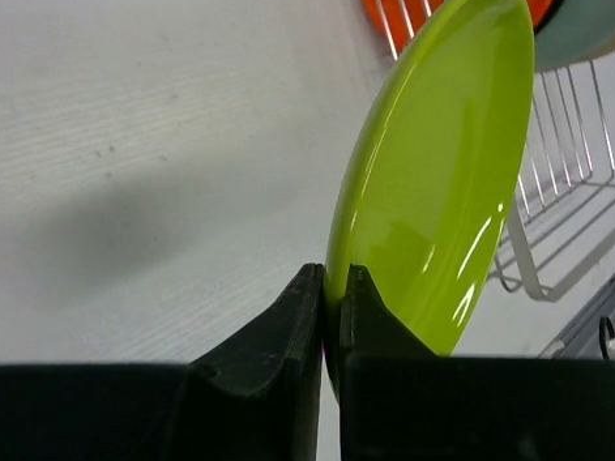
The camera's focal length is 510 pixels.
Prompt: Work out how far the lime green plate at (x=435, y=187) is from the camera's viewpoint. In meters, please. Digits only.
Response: 0.202

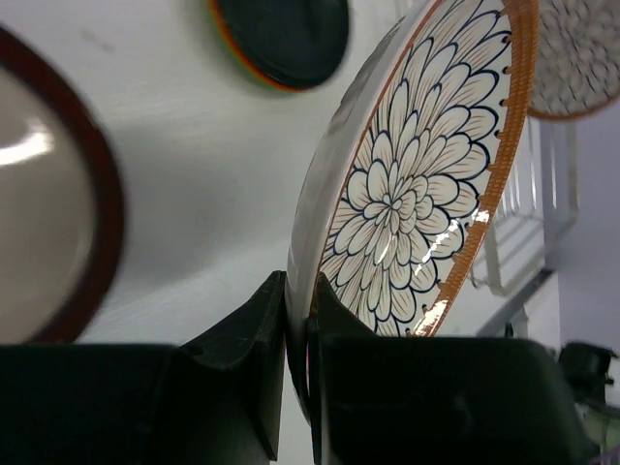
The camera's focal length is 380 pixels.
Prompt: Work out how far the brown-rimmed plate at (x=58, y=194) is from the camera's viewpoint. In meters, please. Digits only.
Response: 0.217

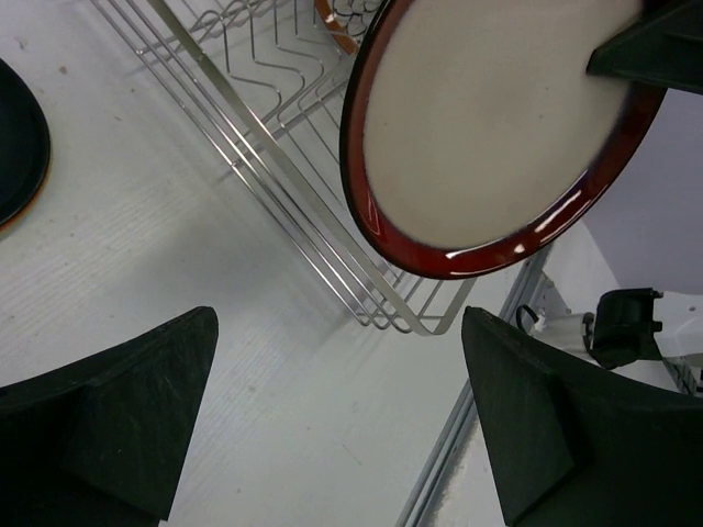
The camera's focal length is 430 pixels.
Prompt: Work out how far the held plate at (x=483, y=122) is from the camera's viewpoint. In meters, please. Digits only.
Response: 0.230

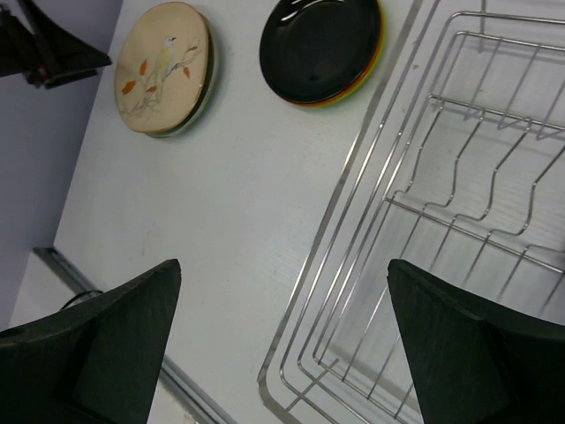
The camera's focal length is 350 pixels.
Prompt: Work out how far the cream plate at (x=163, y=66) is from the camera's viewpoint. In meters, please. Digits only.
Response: 0.531

